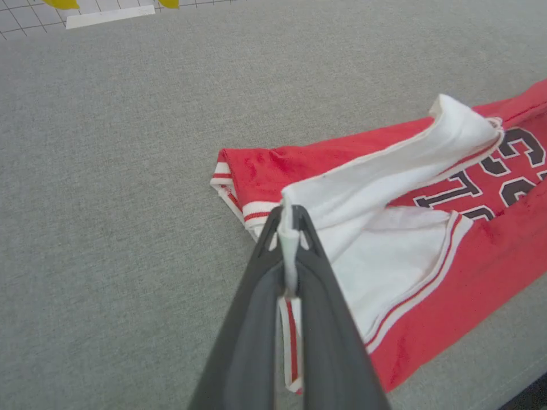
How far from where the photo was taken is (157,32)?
0.302 m

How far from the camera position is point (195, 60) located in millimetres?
275

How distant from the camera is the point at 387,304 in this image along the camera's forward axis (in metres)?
0.174

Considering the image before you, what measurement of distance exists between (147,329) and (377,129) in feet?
0.765

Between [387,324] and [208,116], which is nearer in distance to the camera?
[387,324]

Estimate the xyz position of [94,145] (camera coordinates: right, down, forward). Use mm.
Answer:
(-143, -48, 220)

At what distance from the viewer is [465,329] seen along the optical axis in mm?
186

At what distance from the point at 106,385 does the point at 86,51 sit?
0.308m

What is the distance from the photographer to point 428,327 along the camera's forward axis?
18.0 centimetres

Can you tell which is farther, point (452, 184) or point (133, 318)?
point (452, 184)

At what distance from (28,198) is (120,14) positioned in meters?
0.718

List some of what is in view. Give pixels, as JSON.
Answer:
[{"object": "white sleeve", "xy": [399, 164]}]

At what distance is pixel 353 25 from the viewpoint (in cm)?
32.4

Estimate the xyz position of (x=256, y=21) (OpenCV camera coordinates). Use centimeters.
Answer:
(-2.1, -21.9, 32.0)

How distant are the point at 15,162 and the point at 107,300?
140mm

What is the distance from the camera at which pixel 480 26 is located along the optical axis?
35.1cm

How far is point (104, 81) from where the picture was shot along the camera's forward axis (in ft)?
0.838

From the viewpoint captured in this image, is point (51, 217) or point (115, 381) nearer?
point (115, 381)
